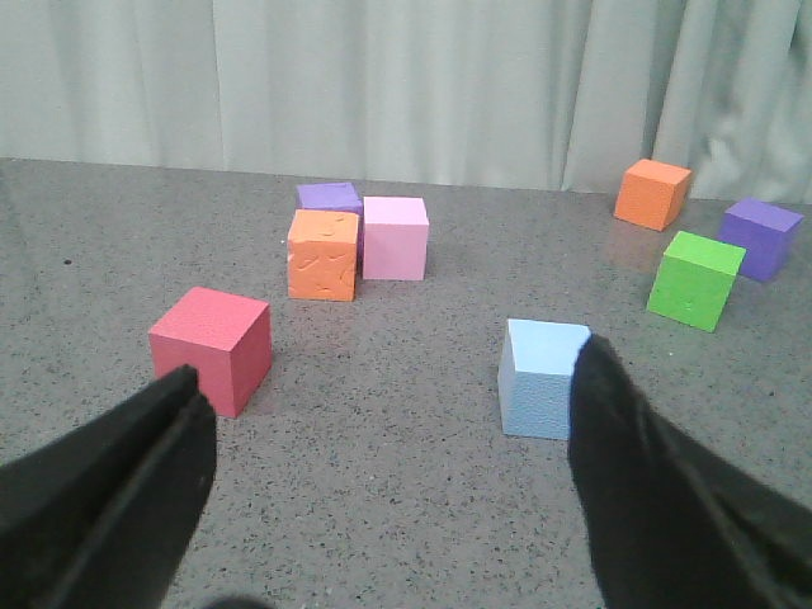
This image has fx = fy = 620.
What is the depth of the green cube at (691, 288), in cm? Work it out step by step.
True size ≈ 8.0 cm
Edge pixels: (680, 320), (709, 239)
Size in the image = √((709 − 680)² + (320 − 239)²) = 86 px
Distance = focal length × true size ÷ size in the image = 620 × 8.0 ÷ 86 = 57.7 cm
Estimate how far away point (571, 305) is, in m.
0.59
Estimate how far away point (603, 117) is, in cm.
76.9
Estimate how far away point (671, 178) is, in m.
0.72
